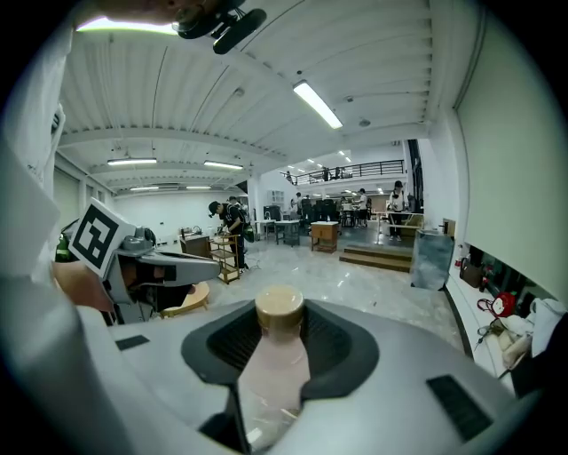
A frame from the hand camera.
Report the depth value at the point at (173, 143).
2.15 m
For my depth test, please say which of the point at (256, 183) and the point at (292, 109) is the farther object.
The point at (256, 183)
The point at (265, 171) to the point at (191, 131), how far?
2.91 m
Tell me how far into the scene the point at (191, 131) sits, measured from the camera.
1.93 m
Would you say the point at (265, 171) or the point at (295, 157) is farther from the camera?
The point at (265, 171)
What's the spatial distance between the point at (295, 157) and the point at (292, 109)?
1.93 m
